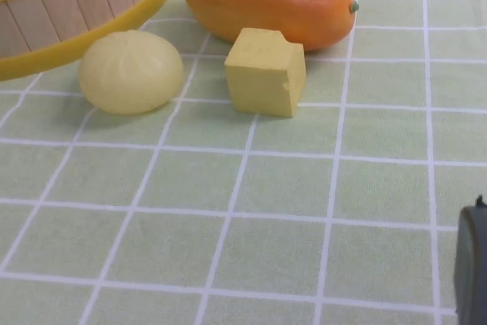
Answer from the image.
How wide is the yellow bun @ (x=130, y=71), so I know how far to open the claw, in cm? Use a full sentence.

In reality, the yellow bun @ (x=130, y=71) is 5.6 centimeters wide.

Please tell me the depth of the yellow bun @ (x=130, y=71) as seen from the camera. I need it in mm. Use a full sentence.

Along the camera's viewing axis, the yellow bun @ (x=130, y=71) is 306 millimeters out.

